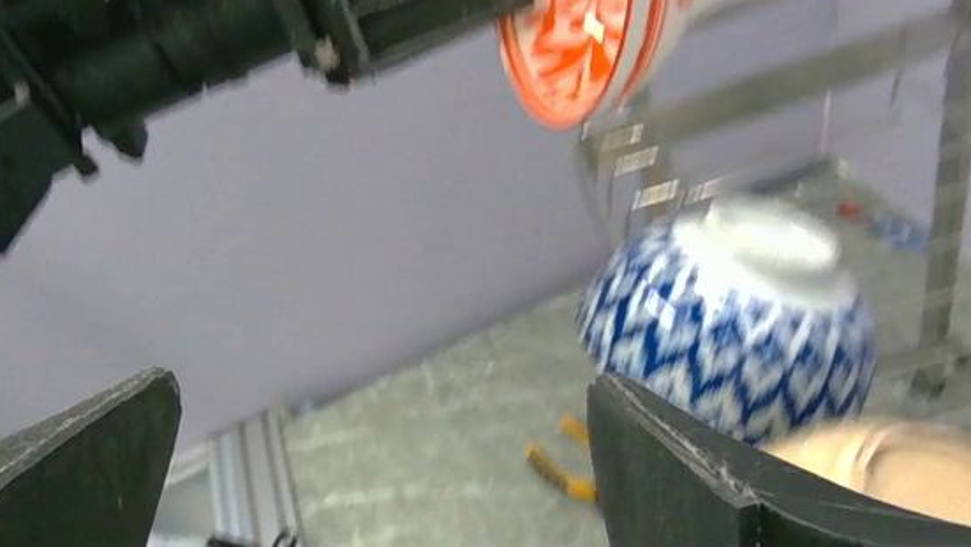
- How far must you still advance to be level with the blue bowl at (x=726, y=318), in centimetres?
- ~8.0 centimetres
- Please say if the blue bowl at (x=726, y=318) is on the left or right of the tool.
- right
